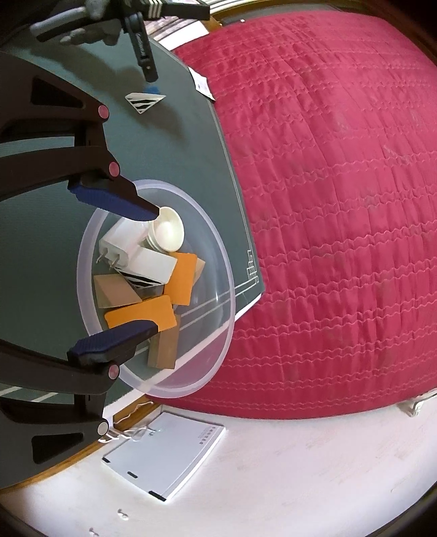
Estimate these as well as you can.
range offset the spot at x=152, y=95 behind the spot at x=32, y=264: 10.5 centimeters
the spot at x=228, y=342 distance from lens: 26.6 centimeters
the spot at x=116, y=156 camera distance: 19.6 centimeters
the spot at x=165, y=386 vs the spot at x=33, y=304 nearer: the spot at x=33, y=304
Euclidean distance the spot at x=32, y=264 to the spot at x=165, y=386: 15.2 centimeters
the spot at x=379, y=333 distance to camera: 41.6 centimeters
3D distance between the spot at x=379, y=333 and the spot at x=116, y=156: 70.1 centimeters
